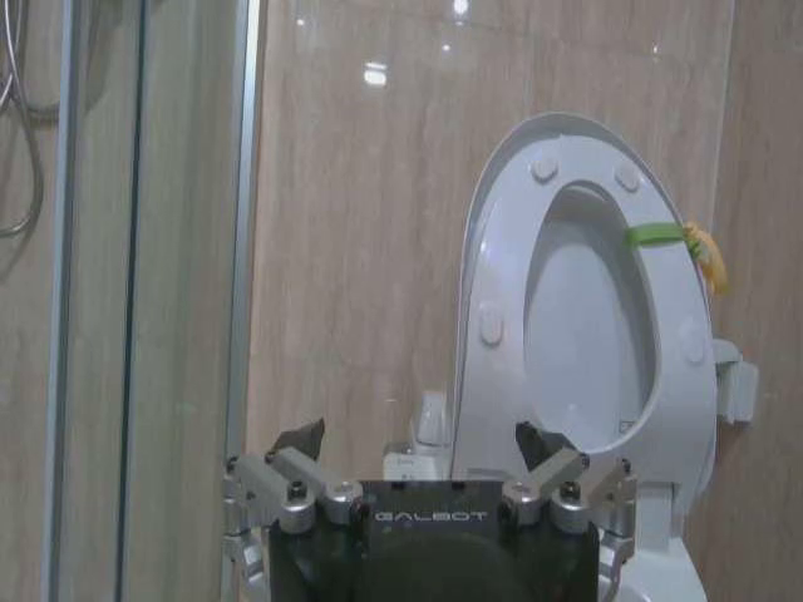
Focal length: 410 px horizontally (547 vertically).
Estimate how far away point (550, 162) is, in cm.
60.6
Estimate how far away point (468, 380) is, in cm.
55.6
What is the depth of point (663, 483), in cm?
58.7
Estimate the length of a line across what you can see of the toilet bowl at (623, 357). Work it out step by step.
Actual size ≈ 36.1 cm
Edges: (459, 347), (714, 364)
Size in the image = √((714 - 459)² + (364 - 347)²) = 256 px
